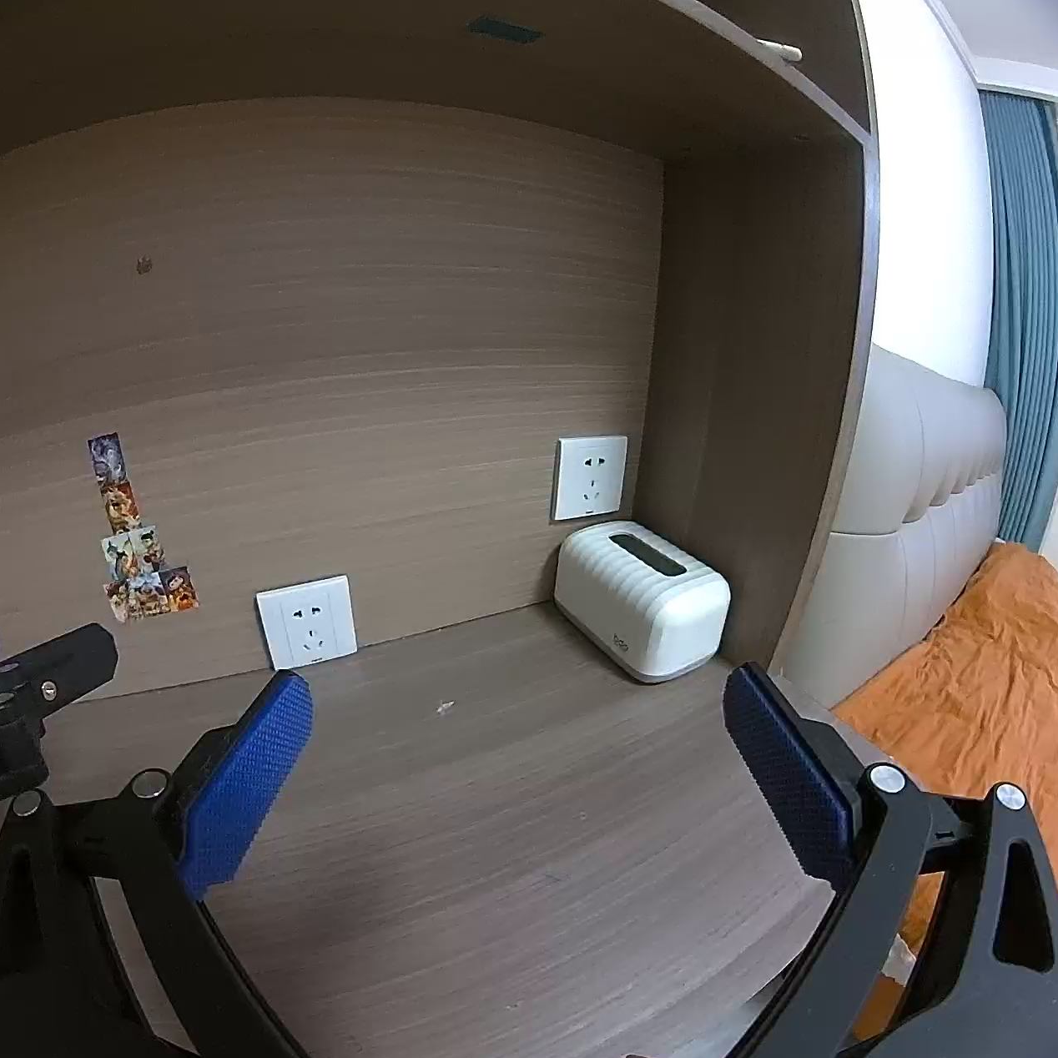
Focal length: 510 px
Does the white toaster-shaped box seen at [632, 590] have a width larger than 0.18 m?
Options: No | Yes
Answer: No
Please estimate the real-world length of the white toaster-shaped box seen at [632, 590], taking its longest visible dimension.
Options: 0.423 m | 0.188 m | 0.282 m | 0.125 m
Answer: 0.188 m
For this image, determine the depth of the white toaster-shaped box seen at [632, 590].
Options: 0.211 m | 0.047 m | 0.100 m | 0.446 m
Answer: 0.446 m
